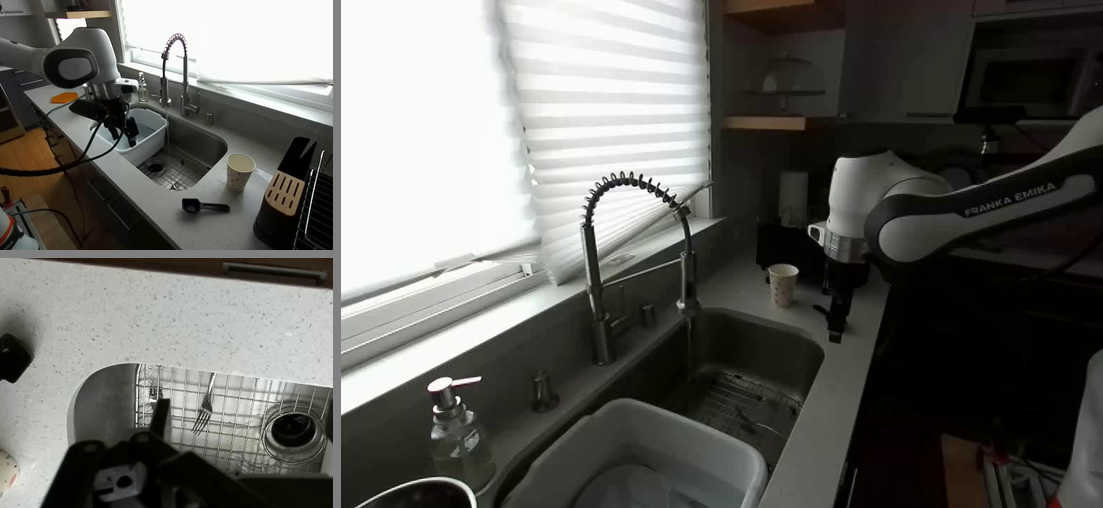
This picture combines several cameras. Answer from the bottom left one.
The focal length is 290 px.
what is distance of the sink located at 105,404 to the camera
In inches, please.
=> 19.6 inches
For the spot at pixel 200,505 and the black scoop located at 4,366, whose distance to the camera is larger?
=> The black scoop located at 4,366
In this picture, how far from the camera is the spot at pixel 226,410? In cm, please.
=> 59.1 centimeters
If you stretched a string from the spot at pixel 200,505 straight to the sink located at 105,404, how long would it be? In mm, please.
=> 434 millimeters
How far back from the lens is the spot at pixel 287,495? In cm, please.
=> 8.6 centimeters
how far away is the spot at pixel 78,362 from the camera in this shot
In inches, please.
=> 13.8 inches
